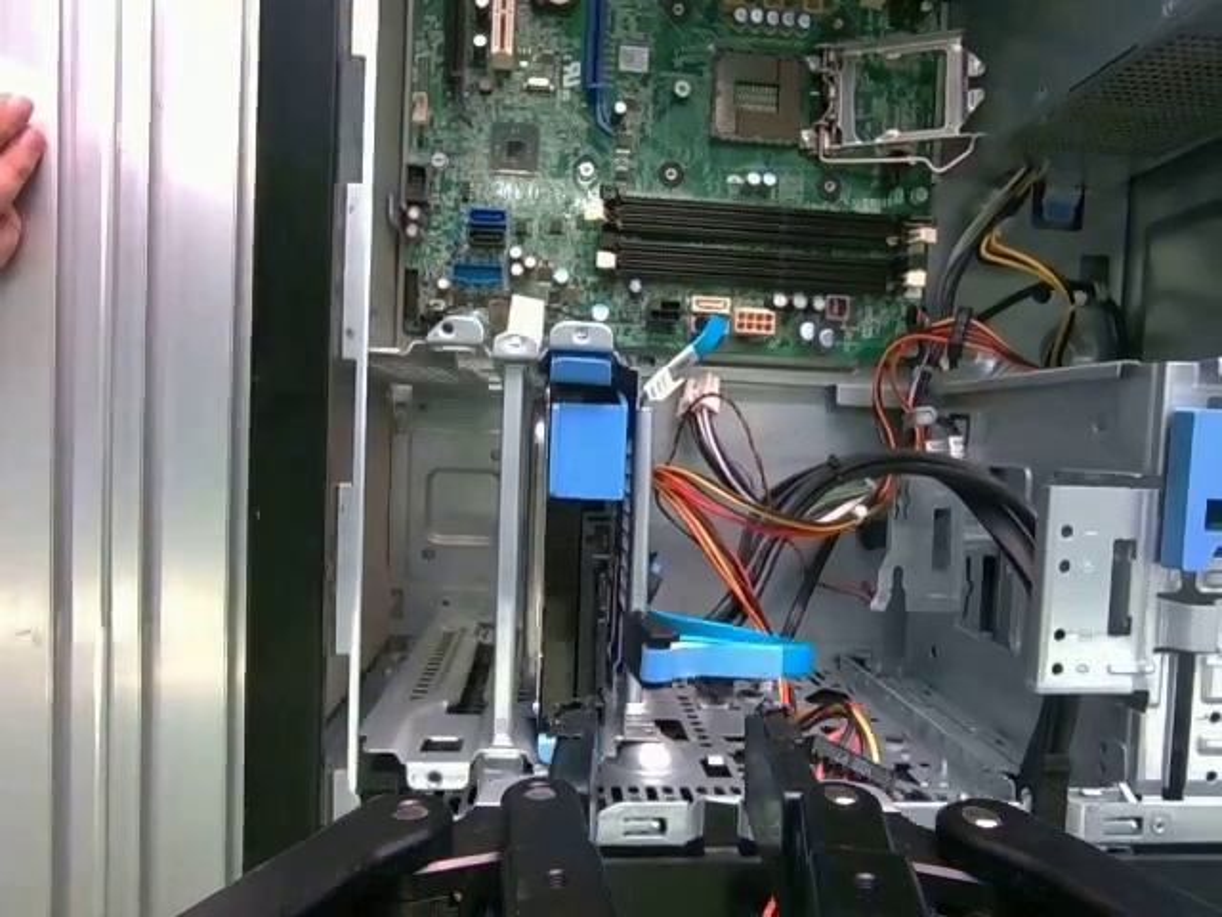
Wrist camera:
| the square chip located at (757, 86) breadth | 4.1 centimetres |
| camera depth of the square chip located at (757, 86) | 34.9 centimetres |
